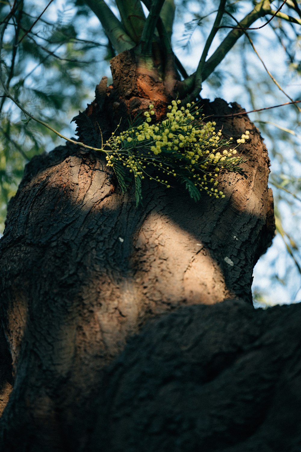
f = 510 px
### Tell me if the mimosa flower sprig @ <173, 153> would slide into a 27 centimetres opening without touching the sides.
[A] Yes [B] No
[A] Yes

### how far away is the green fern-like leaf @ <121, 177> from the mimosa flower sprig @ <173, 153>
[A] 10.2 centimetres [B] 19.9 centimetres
[A] 10.2 centimetres

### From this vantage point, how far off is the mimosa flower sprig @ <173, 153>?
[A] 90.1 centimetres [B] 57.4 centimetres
[A] 90.1 centimetres

